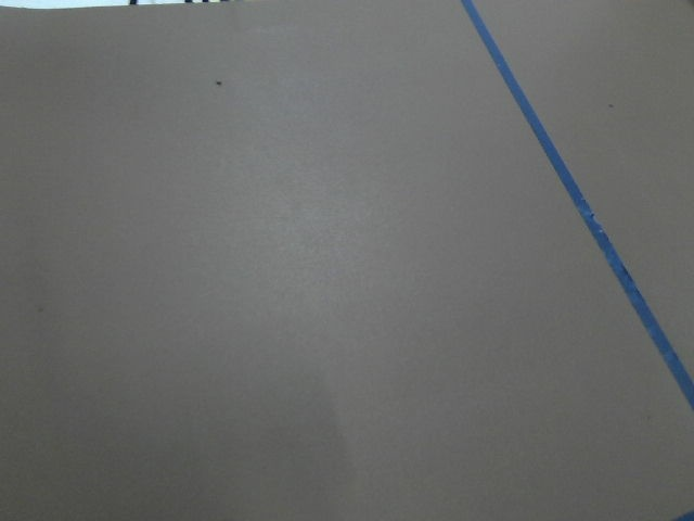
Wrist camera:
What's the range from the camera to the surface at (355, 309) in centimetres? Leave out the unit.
27.2
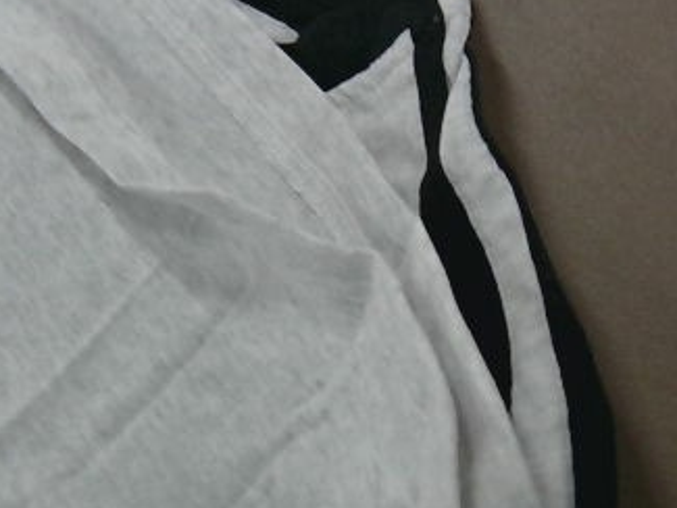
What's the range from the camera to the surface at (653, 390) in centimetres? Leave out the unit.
19.8
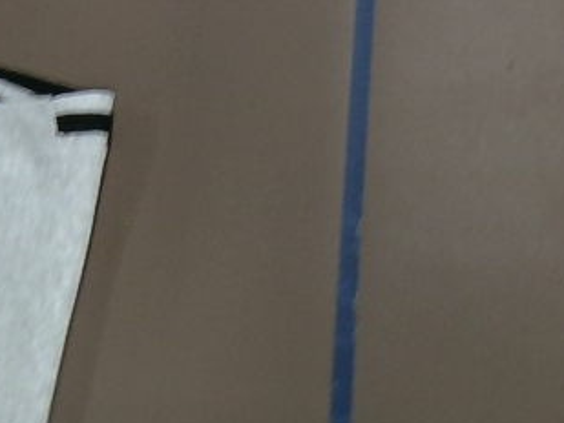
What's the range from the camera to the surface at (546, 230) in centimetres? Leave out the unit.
40.5
